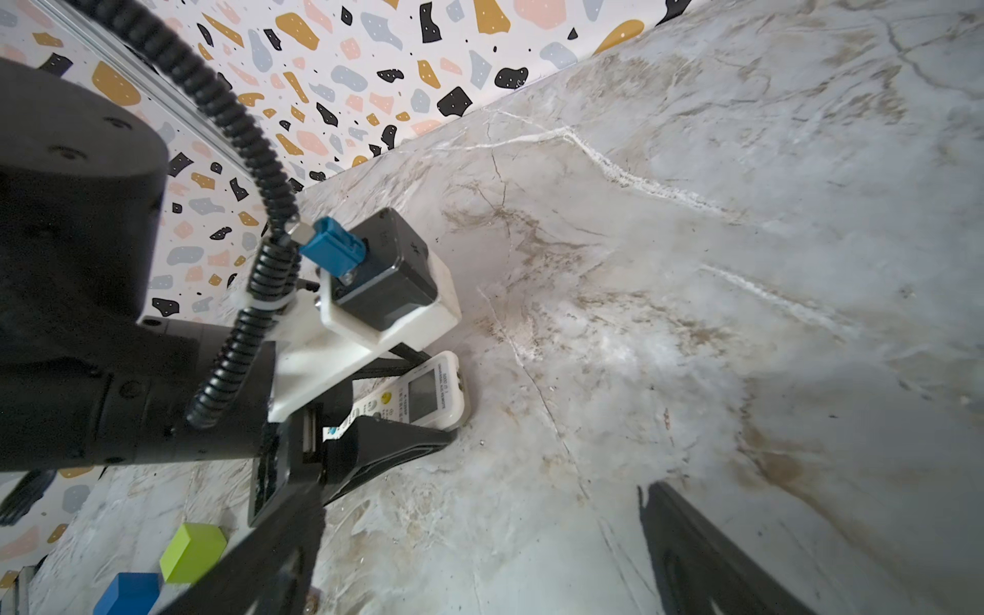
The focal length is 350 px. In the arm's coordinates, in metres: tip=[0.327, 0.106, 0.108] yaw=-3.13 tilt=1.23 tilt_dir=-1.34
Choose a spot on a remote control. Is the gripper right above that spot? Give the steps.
Remote control: pixel (419, 397)
Going straight down, the gripper lands at: (589, 546)
Gap right in the picture ≈ -0.089 m
Gap up in the picture ≈ 0.081 m
Picture right, in the arm's axes = (cos(yaw), sin(yaw)) = (cos(-3.13), sin(-3.13)) = (-1.000, -0.012)
Picture up, in the arm's axes = (-sin(yaw), cos(yaw)) = (0.012, -1.000)
Move = gap right * picture right + gap up * picture up = -0.089 * (-1.000, -0.012) + 0.081 * (0.012, -1.000) = (0.090, -0.080) m
Target = tip + move = (0.327, 0.106) + (0.090, -0.080) = (0.417, 0.026) m
Length of the move = sqrt(0.090^2 + (-0.080)^2) = 0.120 m
Lined up (within 0.02 m)? 0.120 >= 0.02, so no
